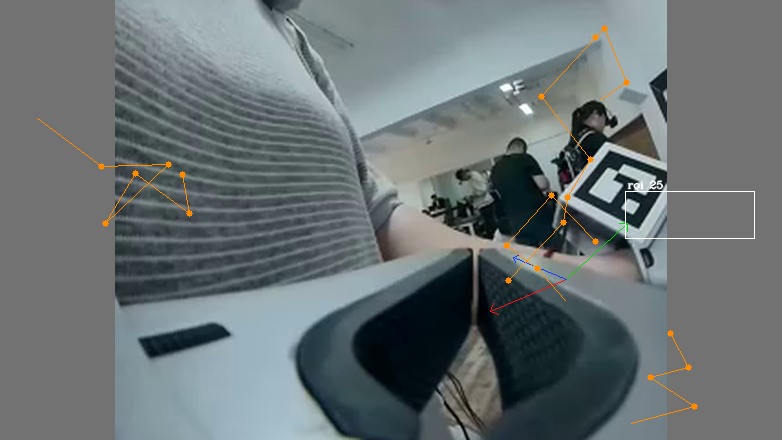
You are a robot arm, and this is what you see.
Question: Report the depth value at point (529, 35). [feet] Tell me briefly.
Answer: Approximately 6.7 ft.

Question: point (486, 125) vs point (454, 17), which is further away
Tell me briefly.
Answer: My answer is point (486, 125).

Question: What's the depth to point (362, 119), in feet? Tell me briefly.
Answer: 11.3 ft.

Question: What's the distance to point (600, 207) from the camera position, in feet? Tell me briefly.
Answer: That's 0.5 ft.

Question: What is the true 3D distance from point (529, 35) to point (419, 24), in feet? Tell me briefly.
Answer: About 4.4 ft, straight-line.

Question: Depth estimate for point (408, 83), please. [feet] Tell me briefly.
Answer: 9.7 ft, roughly.

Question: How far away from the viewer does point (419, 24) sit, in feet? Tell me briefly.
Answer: That's 8.8 ft.

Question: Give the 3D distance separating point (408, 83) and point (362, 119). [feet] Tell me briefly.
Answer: They're about 2.7 ft apart.

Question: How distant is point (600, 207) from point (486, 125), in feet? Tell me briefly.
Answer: Approximately 14.6 ft.

